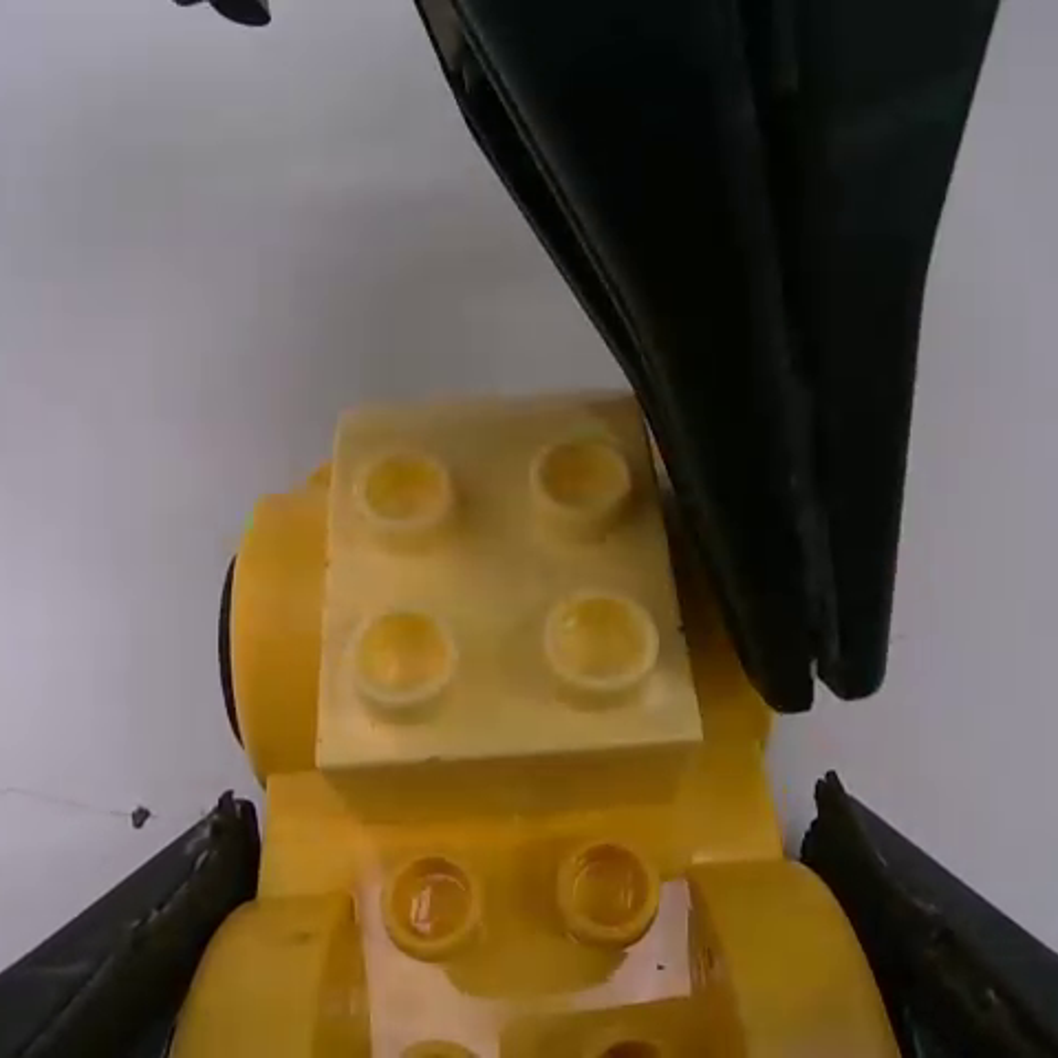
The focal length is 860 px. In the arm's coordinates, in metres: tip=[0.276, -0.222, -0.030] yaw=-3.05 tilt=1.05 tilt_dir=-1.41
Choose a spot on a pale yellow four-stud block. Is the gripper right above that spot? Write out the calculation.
Pale yellow four-stud block: at (494, 554)
Going straight down, the gripper lands at: (523, 849)
Error right in the picture ≈ 0.001 m
Error up in the picture ≈ 0.021 m
Picture right, in the arm's axes = (cos(yaw), sin(yaw)) = (cos(-3.05), sin(-3.05)) = (-0.996, -0.091)
Picture up, in the arm's axes = (-sin(yaw), cos(yaw)) = (0.091, -0.996)
Move = error right · picture right + error up · picture up = 0.001 · (-0.996, -0.091) + 0.021 · (0.091, -0.996) = (0.001, -0.021) m
Goal = tip + move = (0.276, -0.222) + (0.001, -0.021) = (0.277, -0.243) m
Distance to move = √(0.001² + (-0.021)²) = 0.021 m
Lined up (within 0.02 m)? 0.021 ≥ 0.02, so no
